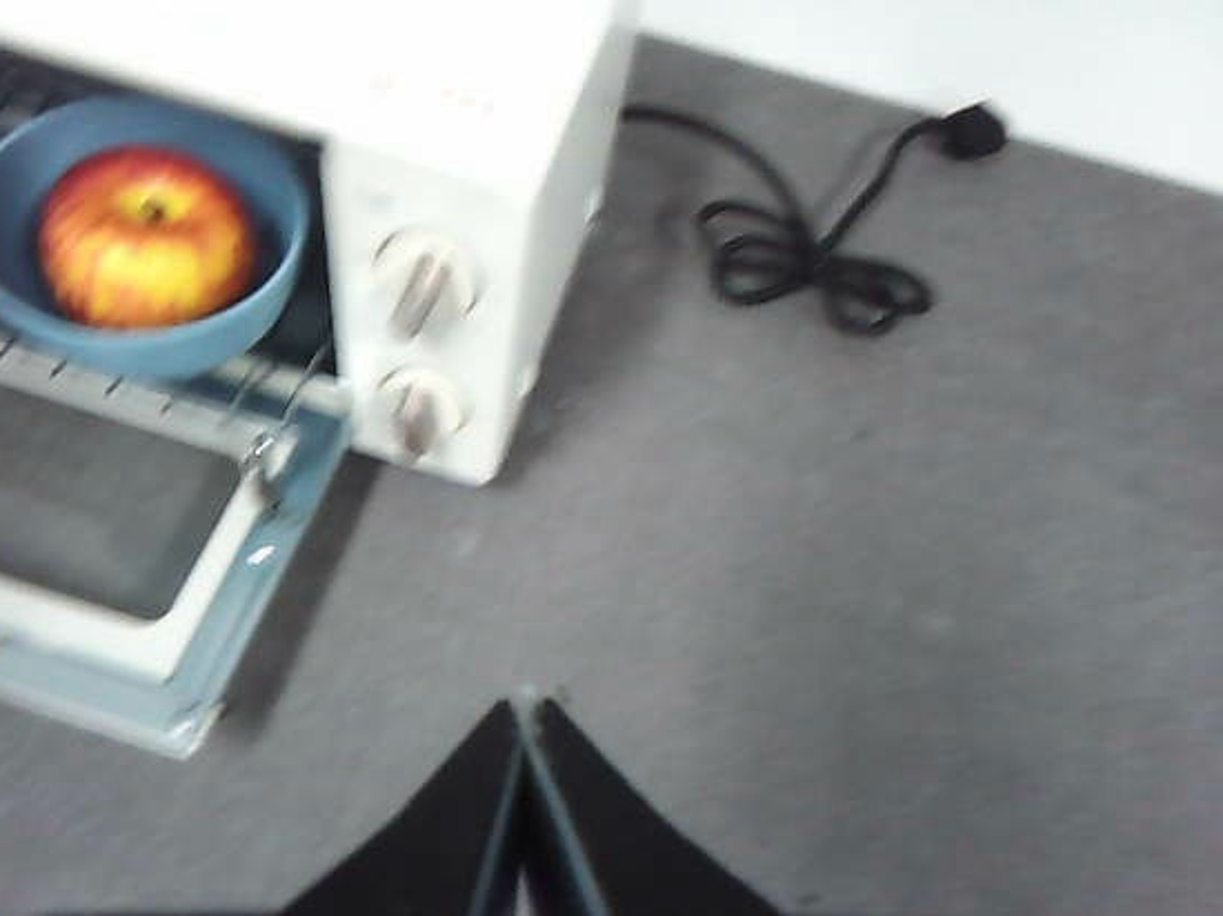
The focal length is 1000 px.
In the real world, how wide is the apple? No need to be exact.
~8 cm
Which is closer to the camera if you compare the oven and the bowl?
the oven
